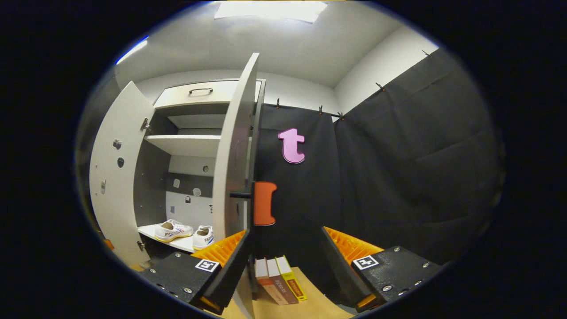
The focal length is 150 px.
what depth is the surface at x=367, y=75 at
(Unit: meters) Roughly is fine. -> I'd estimate 1.11 m.
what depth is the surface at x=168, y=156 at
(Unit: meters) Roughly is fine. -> I'd estimate 0.61 m.
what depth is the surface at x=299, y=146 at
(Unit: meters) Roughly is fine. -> I'd estimate 1.00 m.
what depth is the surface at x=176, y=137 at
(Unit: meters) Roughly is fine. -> I'd estimate 0.43 m.
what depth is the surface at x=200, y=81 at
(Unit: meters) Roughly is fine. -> I'd estimate 0.49 m.
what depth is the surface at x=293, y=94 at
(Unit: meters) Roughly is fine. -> I'd estimate 1.62 m.
